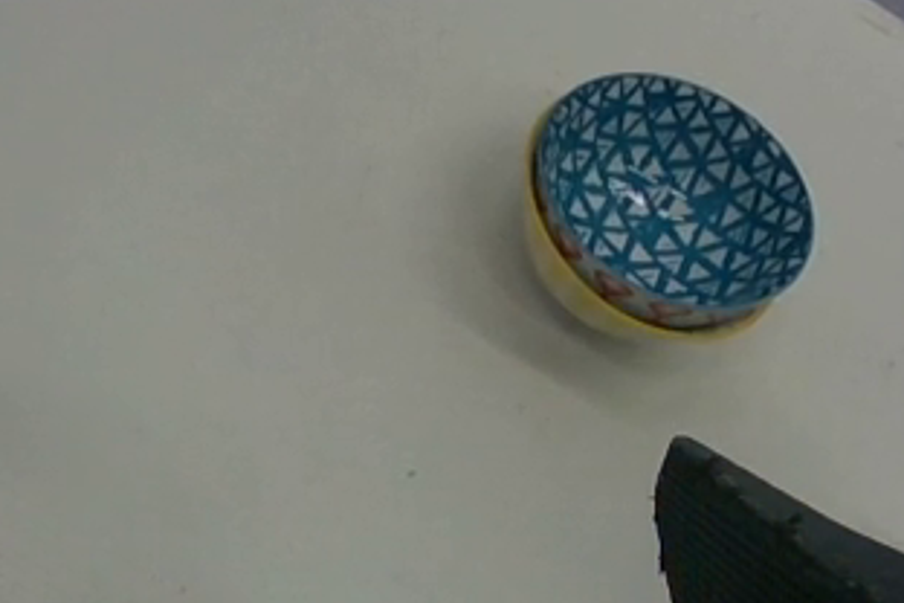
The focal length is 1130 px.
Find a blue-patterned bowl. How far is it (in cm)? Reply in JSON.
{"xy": [670, 198], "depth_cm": 50.4}
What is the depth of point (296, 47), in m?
0.52
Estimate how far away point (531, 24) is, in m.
0.57
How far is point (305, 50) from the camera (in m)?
0.52
